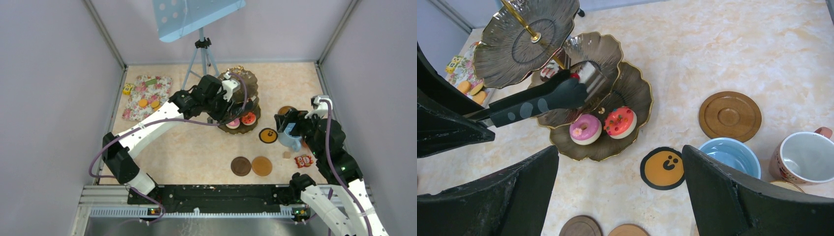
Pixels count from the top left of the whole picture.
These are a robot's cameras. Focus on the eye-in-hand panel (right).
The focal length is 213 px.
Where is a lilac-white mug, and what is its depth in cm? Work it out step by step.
Location: (810, 157)
Opposite edges: (801, 132), (801, 183)
Size in the image = 183 - 132 = 51 px
True size ≈ 6.9 cm
Distance from the camera = focal length · true size / size in the image = 213 · 6.9 / 51 = 28.8 cm
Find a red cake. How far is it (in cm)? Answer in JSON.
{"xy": [619, 122], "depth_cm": 42.1}
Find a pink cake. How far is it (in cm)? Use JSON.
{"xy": [585, 128], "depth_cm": 44.1}
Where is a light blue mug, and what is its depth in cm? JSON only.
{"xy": [728, 153], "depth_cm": 36.0}
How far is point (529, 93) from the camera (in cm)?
27.9
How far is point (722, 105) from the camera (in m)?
0.419
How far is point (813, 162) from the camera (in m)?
0.307
